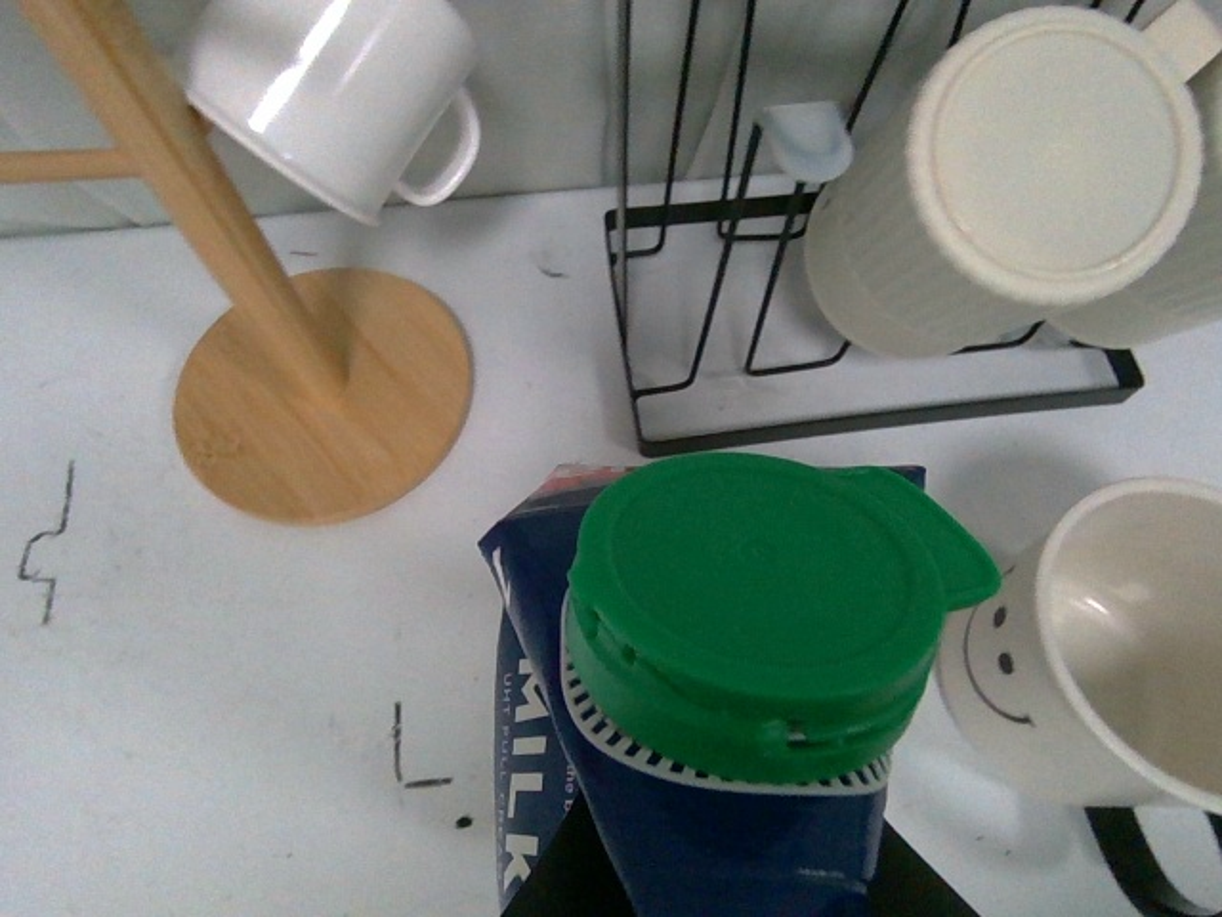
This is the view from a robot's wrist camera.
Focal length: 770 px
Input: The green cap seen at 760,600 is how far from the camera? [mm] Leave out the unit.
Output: 63
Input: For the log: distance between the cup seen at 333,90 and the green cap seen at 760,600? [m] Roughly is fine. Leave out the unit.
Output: 0.21
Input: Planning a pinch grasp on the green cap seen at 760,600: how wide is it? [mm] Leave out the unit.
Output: 30
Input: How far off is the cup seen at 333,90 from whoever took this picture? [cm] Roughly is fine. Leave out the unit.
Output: 21
